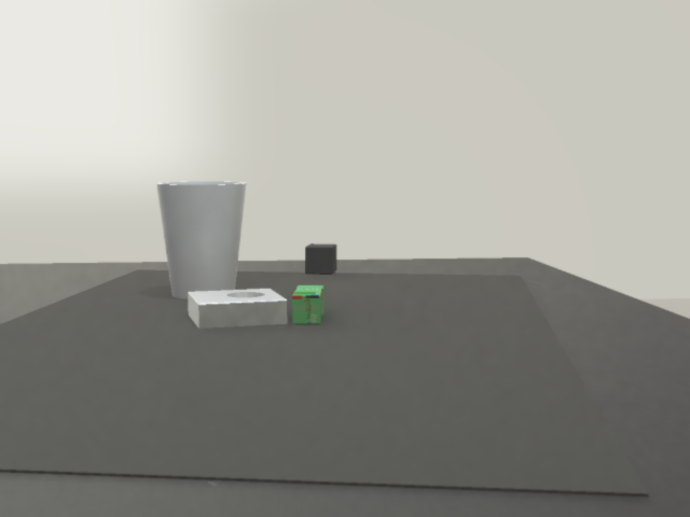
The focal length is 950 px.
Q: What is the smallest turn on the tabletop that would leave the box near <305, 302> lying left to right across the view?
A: 89 deg
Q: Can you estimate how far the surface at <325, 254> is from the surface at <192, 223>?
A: 20.6 centimeters
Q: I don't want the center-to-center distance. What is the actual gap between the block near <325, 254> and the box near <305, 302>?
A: 22.6 centimeters
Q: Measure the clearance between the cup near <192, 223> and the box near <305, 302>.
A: 9.7 centimeters
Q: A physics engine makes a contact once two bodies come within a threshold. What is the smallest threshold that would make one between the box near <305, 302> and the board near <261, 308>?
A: 0.4 centimeters
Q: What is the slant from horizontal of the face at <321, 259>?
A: 90 deg
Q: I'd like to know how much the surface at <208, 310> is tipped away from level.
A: 90 deg
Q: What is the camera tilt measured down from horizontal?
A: 7 deg
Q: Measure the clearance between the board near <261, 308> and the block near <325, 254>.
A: 22.2 centimeters
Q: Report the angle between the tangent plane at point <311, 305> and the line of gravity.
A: 0 deg
